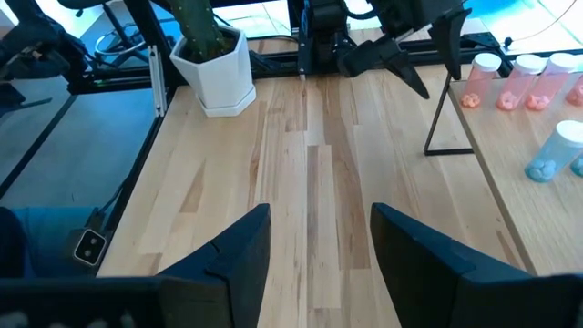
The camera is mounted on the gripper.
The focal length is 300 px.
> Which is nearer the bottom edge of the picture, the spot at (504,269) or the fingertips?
The spot at (504,269).
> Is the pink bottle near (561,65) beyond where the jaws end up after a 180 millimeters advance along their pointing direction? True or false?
True.
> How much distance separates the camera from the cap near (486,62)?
328 millimeters.
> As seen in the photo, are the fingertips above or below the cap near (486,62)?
Below.
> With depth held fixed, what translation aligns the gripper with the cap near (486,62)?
Right by 200 millimeters and up by 47 millimeters.
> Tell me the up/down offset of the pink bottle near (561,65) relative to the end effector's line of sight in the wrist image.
Up by 45 millimeters.
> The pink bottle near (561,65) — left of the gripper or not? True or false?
False.
